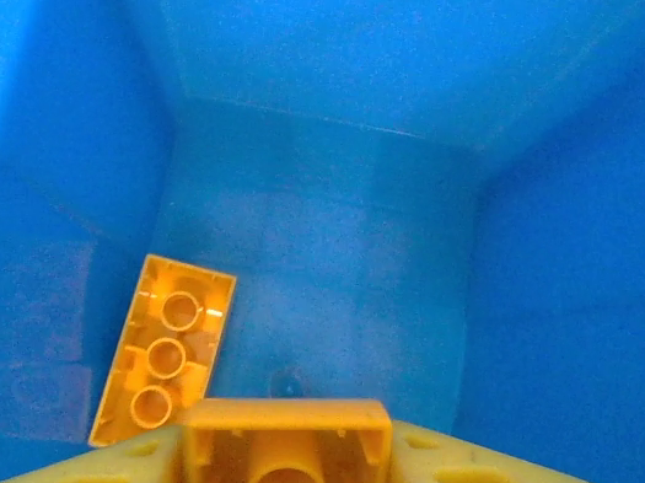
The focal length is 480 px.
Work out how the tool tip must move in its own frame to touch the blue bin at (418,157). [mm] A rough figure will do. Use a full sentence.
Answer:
Getting the fingertips onto the blue bin requires moving 58 millimeters right, 27 millimeters up and 129 millimeters forward.
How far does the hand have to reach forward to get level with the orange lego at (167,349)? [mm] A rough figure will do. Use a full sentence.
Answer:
The gripper's remaining advance to be level with the orange lego at (167,349) is 63 millimeters.
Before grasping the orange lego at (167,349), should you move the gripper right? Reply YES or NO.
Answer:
NO
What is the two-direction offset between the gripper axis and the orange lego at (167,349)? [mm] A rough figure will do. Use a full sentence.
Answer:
To line the gripper up with the orange lego at (167,349) in its own frame, it should move 37 millimeters left and 22 millimeters down.
